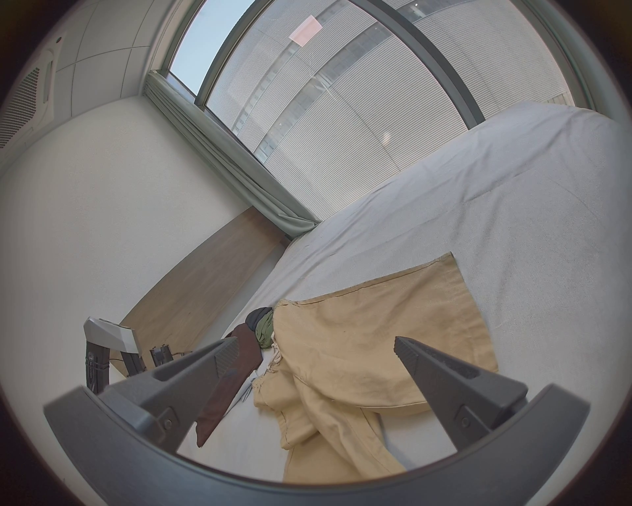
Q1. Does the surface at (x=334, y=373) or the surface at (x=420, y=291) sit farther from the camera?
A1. the surface at (x=420, y=291)

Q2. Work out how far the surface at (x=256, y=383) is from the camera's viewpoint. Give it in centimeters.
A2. 33.7 cm

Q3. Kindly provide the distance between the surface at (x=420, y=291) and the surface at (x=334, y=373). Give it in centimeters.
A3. 18.7 cm

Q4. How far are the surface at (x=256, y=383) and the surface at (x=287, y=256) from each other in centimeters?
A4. 87.7 cm

